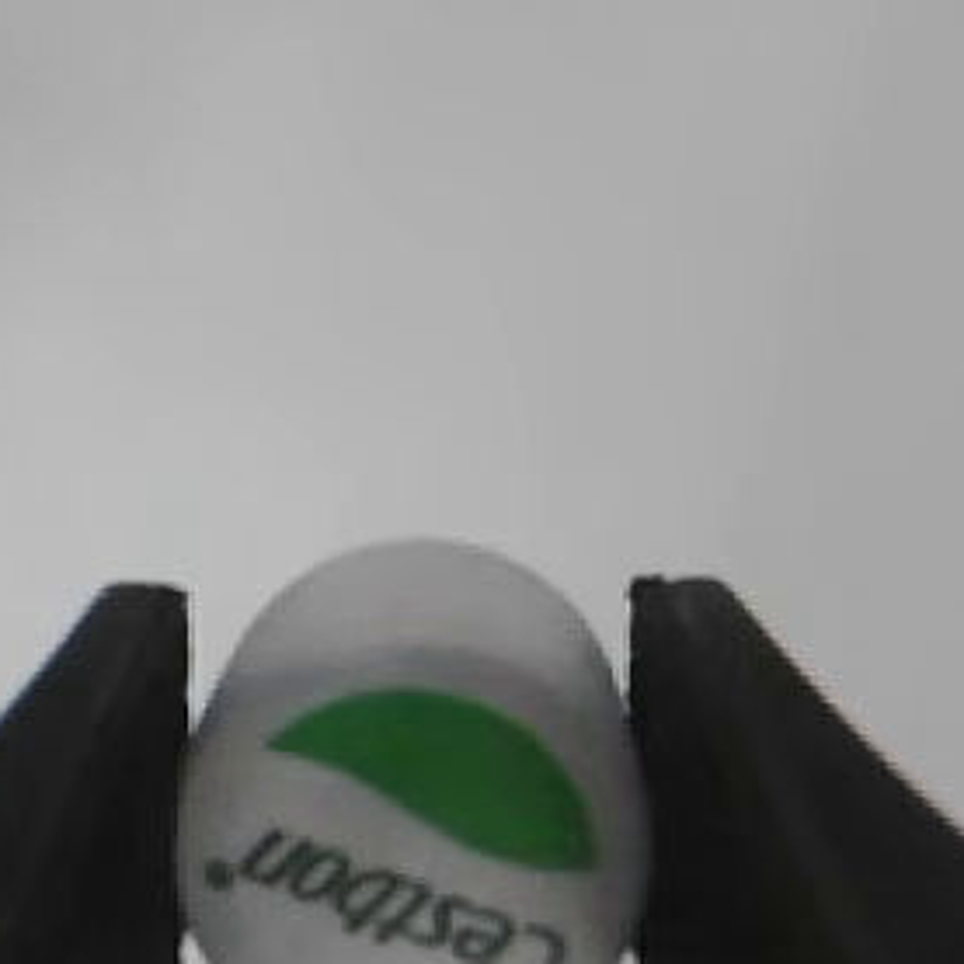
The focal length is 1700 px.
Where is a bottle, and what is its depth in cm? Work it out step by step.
Pixel: (412, 819)
Edge pixels: (182, 805), (642, 805)
Size in pixels = 642 - 182 = 460 px
Actual size ≈ 2.8 cm
Depth = focal length * actual size / size in pixels = 1700 * 2.8 / 460 = 10.3 cm
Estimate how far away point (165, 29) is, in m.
0.31
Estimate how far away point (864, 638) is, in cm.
33.3
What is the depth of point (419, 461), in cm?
32.5
